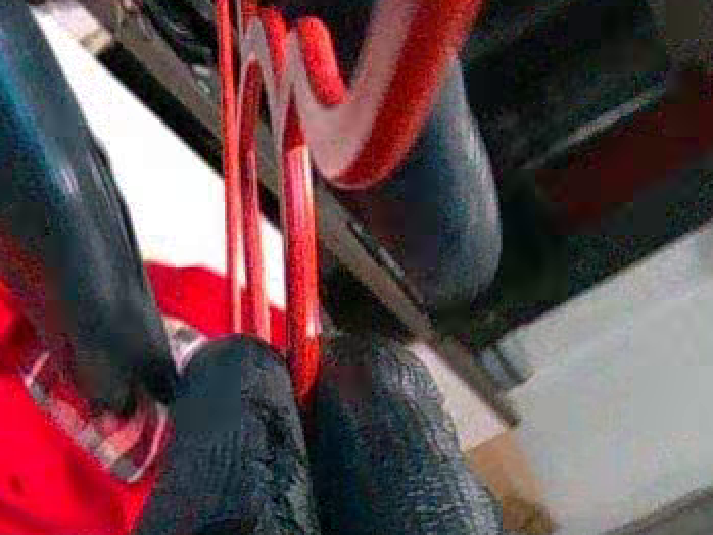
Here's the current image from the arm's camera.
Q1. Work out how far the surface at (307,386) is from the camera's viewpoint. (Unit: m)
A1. 0.088 meters

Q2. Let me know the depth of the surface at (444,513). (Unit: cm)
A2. 6.4 centimeters

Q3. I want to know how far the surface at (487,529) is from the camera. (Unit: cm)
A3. 6.4 centimeters

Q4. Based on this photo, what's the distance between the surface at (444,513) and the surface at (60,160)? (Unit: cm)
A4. 5.9 centimeters

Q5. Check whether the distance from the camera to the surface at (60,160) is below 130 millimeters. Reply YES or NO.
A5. YES

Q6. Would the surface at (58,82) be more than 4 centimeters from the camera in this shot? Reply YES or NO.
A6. YES

